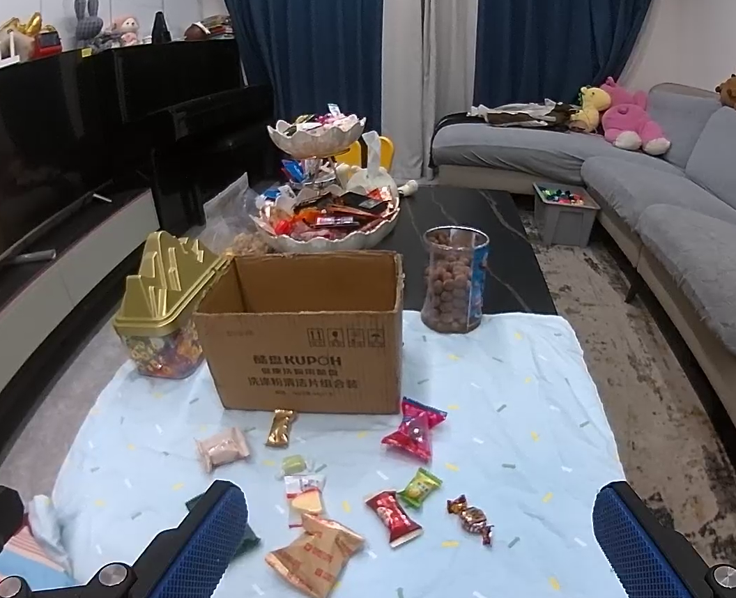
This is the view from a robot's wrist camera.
**Question:** Does the camera see the small red pack @ (392, 516) at a greater distance than the surface at (643, 235)? Answer yes or no.
**Answer:** No

**Question:** i need the depth for the surface at (481, 146)
(Unit: inches)
**Answer:** 77.3 inches

**Question:** Between the small red pack @ (392, 516) and the twisted foil candy @ (470, 518), how far is it (inches)?
**Answer:** 3.0 inches

